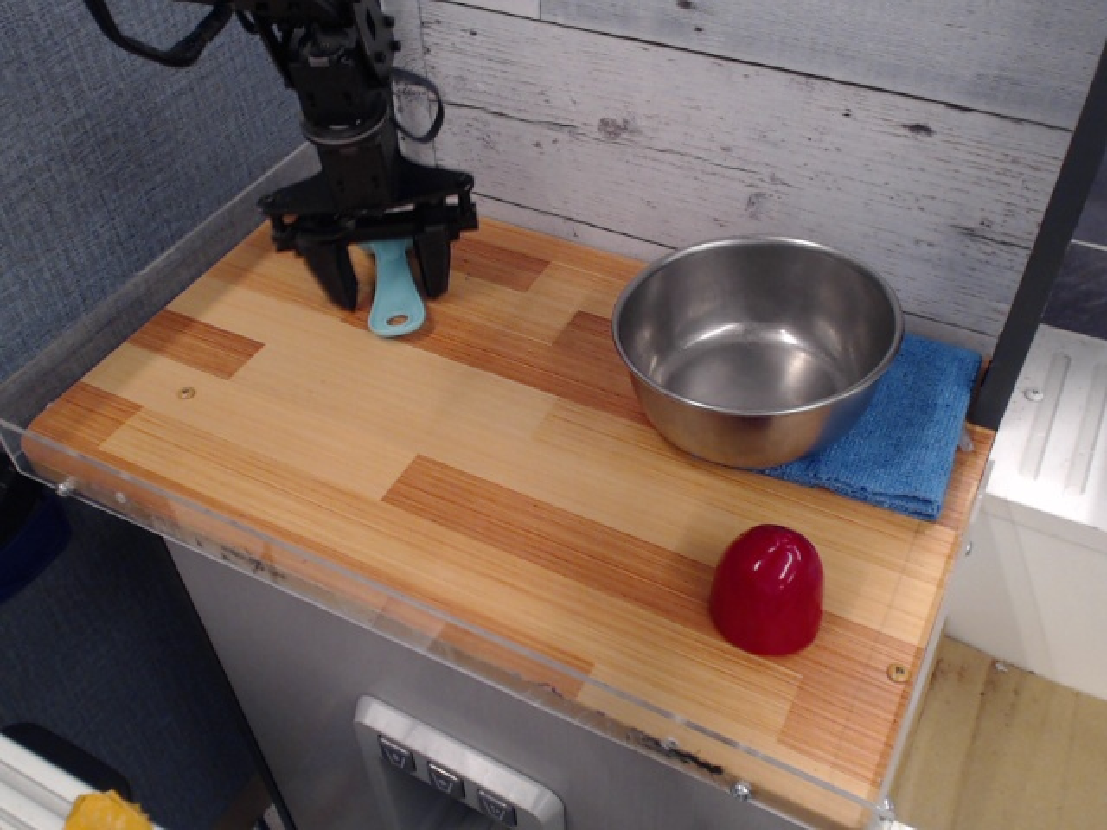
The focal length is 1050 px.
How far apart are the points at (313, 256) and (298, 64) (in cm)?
10.6
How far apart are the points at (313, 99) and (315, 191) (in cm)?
6.5
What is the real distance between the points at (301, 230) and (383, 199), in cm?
4.7
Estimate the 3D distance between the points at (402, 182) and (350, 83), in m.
0.072
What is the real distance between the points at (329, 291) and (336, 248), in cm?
2.2
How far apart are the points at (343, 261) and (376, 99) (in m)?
0.106
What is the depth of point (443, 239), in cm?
51.3
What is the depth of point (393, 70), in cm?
46.3
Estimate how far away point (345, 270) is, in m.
0.549
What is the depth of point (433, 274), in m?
0.532
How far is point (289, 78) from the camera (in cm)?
45.1
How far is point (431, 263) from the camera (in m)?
0.526
